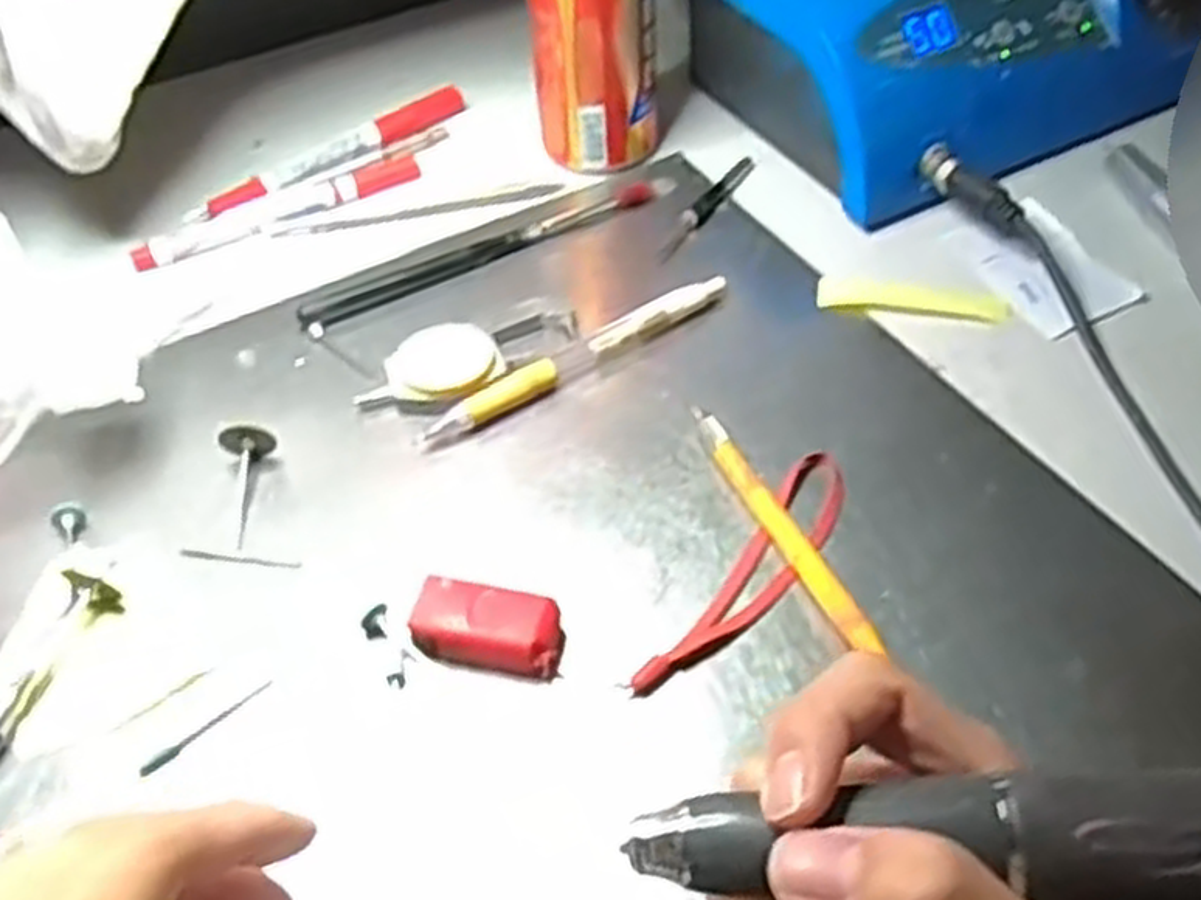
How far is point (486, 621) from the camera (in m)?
0.332
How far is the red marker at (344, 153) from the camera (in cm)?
55.1
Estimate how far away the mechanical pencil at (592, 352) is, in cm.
43.5
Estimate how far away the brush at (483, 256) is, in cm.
49.4
